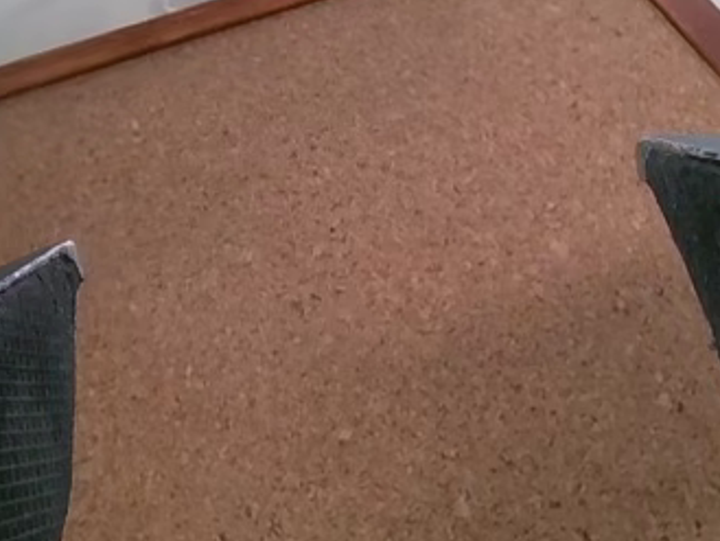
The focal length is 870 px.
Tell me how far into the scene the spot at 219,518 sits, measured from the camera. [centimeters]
22.8 cm
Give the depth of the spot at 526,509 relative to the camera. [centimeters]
22.6 cm
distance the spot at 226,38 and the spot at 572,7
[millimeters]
136 mm
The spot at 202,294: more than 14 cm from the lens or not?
yes
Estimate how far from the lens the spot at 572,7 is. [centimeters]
33.2 cm
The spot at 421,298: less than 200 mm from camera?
no
